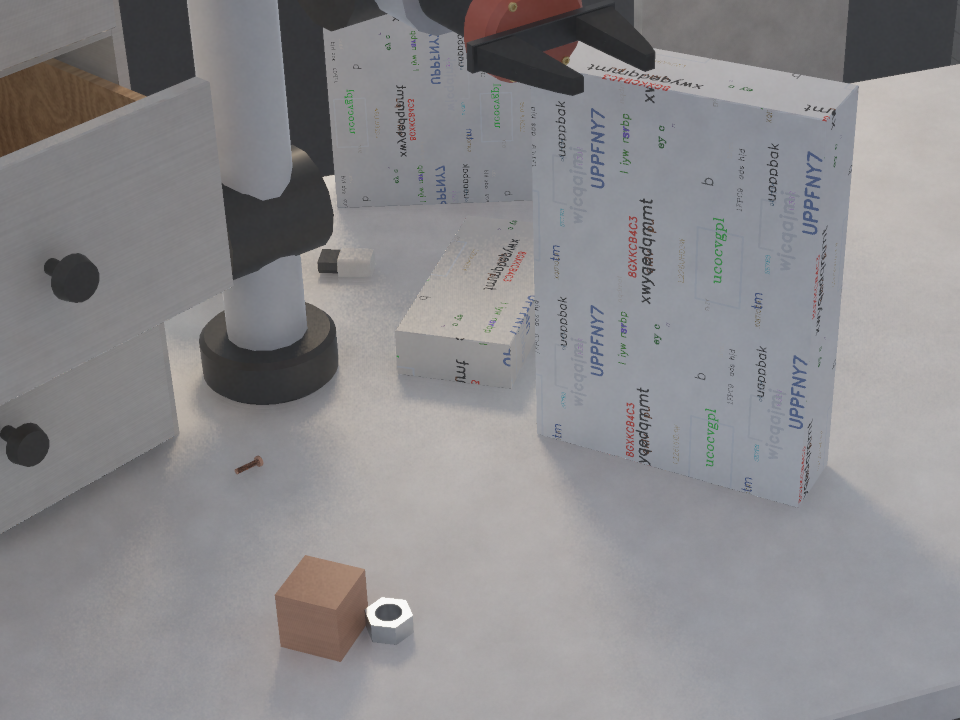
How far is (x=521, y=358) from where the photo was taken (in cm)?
135.8

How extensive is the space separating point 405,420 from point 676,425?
7.84 inches

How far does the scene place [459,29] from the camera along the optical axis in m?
0.999

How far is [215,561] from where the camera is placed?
1183 mm

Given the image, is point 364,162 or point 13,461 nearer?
point 13,461

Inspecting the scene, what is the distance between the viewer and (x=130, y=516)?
4.021ft

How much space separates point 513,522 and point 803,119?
0.322m

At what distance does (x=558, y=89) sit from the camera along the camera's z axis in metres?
0.921

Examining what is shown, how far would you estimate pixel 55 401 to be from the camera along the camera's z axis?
1.193 meters

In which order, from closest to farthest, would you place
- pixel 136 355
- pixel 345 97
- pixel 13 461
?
pixel 13 461 < pixel 136 355 < pixel 345 97

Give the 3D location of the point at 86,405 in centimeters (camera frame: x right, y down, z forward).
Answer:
(-25.5, 2.9, 121.5)

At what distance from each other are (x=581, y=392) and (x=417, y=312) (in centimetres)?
16.7

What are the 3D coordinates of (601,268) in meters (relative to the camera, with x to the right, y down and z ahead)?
(0.077, -0.058, 1.194)

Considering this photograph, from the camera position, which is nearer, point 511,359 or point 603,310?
point 603,310

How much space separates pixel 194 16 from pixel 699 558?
472 millimetres

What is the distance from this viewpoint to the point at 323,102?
12.558 ft

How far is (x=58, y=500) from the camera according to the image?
1225 millimetres
